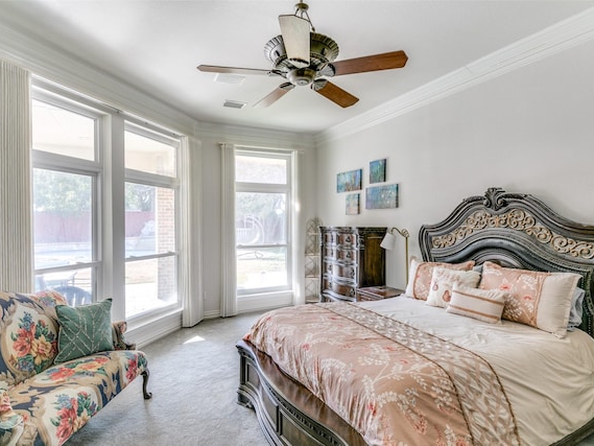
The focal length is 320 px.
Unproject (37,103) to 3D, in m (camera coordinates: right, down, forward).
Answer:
(-2.33, -1.07, 2.90)

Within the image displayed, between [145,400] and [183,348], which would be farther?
[183,348]

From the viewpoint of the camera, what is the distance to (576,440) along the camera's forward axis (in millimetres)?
2040

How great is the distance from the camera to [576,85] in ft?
8.24

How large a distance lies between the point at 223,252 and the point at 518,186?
3.89 meters

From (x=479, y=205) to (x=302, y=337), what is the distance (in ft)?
7.03

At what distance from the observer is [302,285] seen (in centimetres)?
559

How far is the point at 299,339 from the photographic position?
2.16m

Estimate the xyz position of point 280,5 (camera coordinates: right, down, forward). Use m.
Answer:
(-0.12, -1.50, 2.23)

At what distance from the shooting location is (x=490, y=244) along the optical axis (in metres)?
2.94

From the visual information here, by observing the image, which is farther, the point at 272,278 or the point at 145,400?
the point at 272,278

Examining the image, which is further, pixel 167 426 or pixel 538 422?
pixel 167 426

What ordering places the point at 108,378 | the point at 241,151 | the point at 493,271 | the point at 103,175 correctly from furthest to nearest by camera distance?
1. the point at 241,151
2. the point at 103,175
3. the point at 493,271
4. the point at 108,378

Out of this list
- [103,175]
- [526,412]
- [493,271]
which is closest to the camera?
[526,412]

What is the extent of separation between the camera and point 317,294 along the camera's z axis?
5.68 m

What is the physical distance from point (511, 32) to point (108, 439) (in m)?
4.26

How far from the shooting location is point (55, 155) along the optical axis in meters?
2.98

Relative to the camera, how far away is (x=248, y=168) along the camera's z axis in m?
5.42

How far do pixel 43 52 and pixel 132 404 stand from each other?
3018 mm

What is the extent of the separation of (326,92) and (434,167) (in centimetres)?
172

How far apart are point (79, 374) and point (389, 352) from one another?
1.98 m

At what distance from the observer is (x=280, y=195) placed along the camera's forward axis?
564 centimetres

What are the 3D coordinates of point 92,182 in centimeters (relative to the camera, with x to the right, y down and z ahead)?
(-217, -43, 343)
